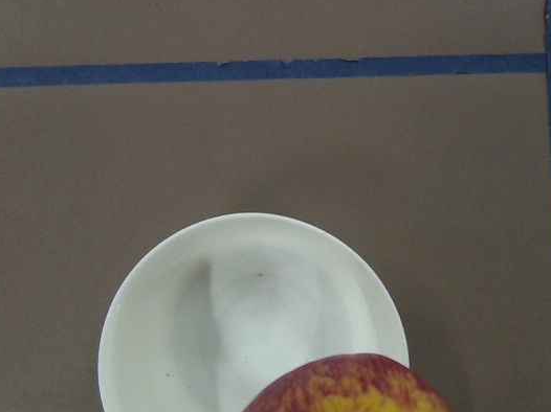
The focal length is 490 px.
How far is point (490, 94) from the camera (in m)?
0.240
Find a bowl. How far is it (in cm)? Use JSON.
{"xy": [246, 297], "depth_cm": 23.1}
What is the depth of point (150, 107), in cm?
23.6
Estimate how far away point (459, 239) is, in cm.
23.7
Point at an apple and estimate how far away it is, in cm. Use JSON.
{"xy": [346, 399], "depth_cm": 13.4}
